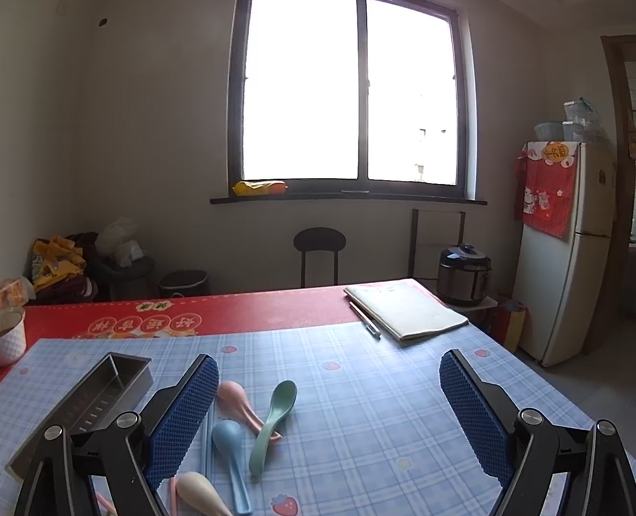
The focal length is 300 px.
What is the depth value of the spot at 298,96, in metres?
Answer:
1.43 meters
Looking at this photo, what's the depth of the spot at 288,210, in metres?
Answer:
1.42 meters
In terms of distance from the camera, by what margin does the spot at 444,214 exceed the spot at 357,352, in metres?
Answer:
1.12 meters
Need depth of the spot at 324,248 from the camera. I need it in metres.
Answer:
1.41 meters
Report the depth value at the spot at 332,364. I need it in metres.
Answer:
0.45 meters
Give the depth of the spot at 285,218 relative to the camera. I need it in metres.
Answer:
1.43 meters
